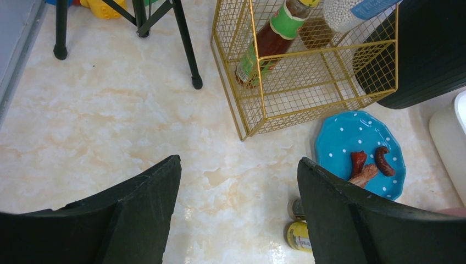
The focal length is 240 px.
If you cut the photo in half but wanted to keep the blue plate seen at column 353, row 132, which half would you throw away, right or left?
left

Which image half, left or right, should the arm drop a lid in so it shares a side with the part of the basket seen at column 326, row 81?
right

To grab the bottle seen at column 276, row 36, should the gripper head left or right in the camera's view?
right

